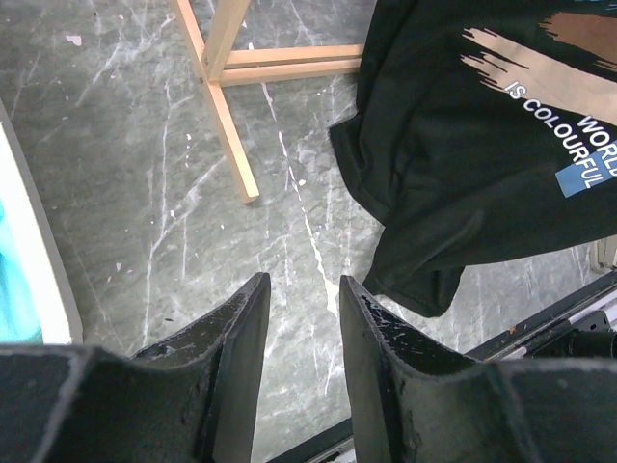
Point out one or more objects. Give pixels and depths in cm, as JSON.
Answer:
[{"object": "t-shirt", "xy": [482, 145], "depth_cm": 34.4}]

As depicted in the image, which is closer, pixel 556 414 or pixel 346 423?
pixel 556 414

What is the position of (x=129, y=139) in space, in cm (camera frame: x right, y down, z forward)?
(-16.9, -9.0, 35.7)

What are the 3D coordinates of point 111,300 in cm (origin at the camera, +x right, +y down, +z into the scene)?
(-16.9, 5.7, 32.2)

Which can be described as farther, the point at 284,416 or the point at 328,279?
the point at 328,279

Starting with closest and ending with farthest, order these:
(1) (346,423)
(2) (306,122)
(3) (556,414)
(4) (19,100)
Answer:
(3) (556,414) → (4) (19,100) → (1) (346,423) → (2) (306,122)

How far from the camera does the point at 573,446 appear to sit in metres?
0.03

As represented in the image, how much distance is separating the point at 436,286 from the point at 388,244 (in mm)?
91

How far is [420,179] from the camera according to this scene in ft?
1.31

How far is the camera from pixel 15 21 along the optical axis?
338 millimetres

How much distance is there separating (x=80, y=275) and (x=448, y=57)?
1.274 ft

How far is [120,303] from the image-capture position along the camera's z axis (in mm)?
325

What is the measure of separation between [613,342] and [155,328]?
22.38 inches

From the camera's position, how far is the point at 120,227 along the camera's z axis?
1.108ft

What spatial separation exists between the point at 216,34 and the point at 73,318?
27.5cm

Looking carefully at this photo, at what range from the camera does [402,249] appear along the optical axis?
405mm

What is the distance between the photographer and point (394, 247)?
0.41 metres

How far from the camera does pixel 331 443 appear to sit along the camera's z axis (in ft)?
1.24
